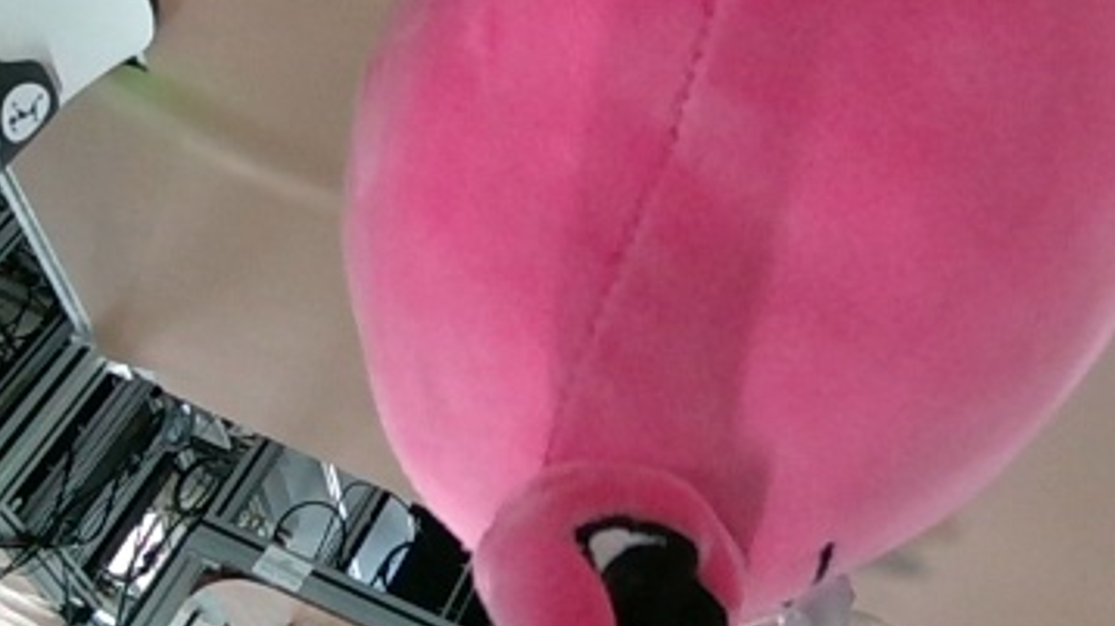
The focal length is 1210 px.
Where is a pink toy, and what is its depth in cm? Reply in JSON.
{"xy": [758, 188], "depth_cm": 14.7}
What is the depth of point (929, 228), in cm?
15.1
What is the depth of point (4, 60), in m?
0.714
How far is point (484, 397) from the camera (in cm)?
15.2
